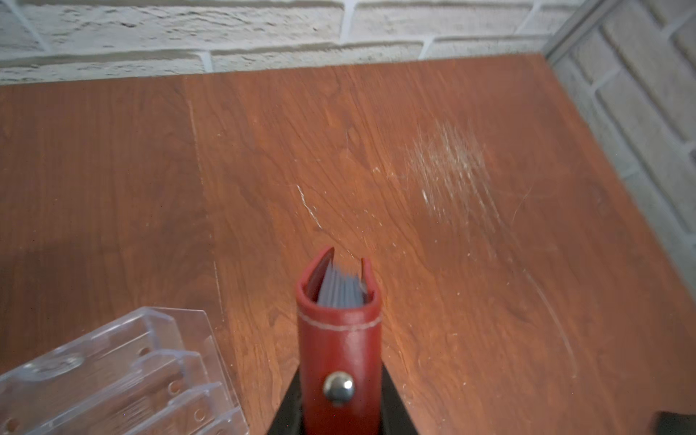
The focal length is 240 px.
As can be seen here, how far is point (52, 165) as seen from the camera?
22.9cm

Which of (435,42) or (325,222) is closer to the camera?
(325,222)

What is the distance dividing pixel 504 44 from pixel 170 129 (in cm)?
53.7

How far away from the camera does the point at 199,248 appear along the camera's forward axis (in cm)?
23.3

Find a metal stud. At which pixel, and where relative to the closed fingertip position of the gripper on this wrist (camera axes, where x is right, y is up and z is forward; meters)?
(339, 388), offset (0.000, 0.018, -0.041)

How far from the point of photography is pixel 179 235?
233 millimetres

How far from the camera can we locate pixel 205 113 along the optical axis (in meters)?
0.277

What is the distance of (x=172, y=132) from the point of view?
0.860 feet

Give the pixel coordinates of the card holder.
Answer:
(339, 339)

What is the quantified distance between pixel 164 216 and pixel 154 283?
2.35 inches

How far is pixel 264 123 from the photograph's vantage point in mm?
288

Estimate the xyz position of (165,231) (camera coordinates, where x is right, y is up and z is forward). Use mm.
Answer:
(-167, -4, 231)

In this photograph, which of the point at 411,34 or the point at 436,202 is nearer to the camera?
the point at 436,202

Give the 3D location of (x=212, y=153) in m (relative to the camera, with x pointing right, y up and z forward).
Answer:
(-0.140, 0.074, 0.264)

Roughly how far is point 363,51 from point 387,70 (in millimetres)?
42

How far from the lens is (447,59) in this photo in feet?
1.279

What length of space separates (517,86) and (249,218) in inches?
18.36

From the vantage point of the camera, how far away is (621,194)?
376 mm
